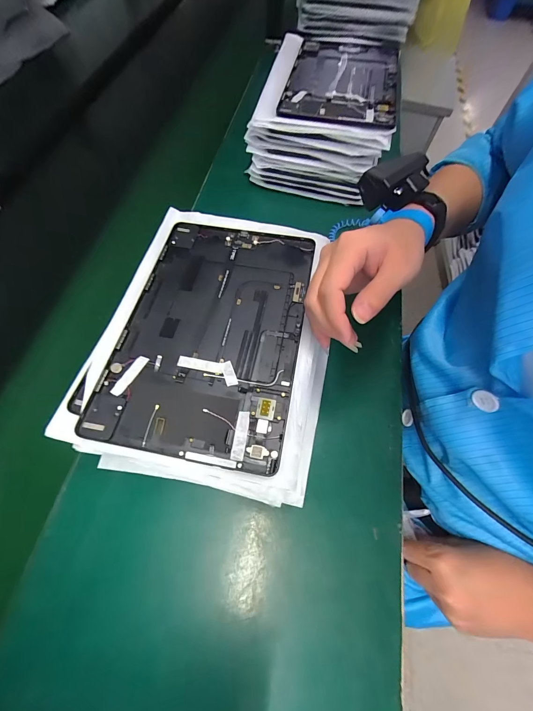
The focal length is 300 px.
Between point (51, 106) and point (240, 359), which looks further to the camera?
point (51, 106)

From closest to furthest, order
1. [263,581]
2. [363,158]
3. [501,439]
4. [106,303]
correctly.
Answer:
[501,439]
[263,581]
[363,158]
[106,303]

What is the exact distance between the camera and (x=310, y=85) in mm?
478

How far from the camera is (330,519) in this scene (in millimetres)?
298

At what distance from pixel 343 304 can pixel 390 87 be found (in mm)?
477

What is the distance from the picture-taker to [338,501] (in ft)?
0.999

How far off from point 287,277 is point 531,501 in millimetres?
277

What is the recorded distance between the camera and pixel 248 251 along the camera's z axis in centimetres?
34.0

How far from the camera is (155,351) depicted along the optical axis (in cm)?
27.8

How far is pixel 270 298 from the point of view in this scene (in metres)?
0.309

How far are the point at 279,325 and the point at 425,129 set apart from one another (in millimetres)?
1258

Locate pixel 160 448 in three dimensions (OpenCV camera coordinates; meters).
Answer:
(-0.085, 0.075, 0.239)

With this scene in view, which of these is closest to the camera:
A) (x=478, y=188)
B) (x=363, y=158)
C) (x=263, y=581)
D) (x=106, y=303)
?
(x=263, y=581)

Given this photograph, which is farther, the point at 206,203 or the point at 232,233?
the point at 206,203

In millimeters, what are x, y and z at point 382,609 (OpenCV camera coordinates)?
(103, 226, 267)

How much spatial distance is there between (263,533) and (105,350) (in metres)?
0.231

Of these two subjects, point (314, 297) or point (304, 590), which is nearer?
point (314, 297)

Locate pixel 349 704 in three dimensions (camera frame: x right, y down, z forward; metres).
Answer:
(0.067, 0.285, 0.244)

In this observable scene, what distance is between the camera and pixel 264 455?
0.766ft

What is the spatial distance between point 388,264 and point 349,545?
0.260m

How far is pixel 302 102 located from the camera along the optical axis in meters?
0.455

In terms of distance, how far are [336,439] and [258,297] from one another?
6.94 inches

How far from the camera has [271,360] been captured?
275 mm
